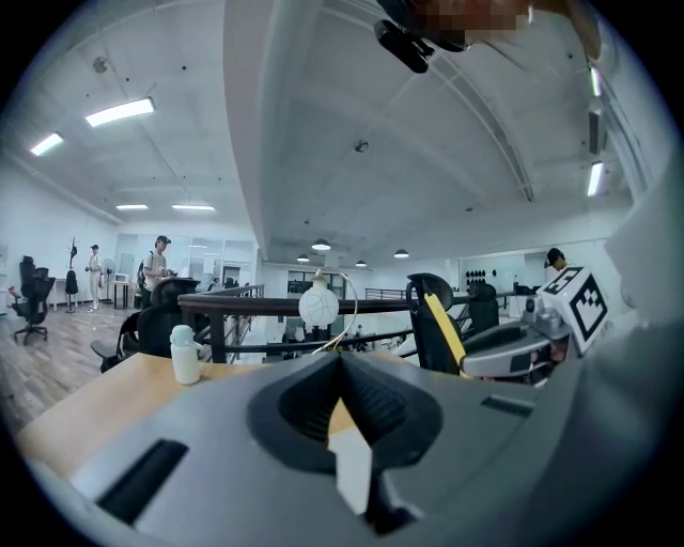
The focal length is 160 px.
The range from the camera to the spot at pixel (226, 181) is 305 cm.
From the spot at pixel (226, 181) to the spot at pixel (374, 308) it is 435 cm.
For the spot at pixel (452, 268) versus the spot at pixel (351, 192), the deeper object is the spot at pixel (452, 268).
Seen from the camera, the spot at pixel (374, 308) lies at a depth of 86 cm.
